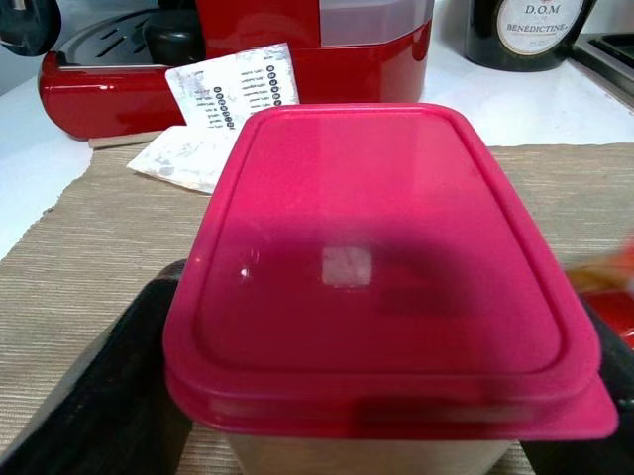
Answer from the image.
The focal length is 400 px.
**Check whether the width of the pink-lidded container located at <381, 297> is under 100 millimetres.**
Yes

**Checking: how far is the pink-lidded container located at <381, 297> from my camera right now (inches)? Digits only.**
2.5

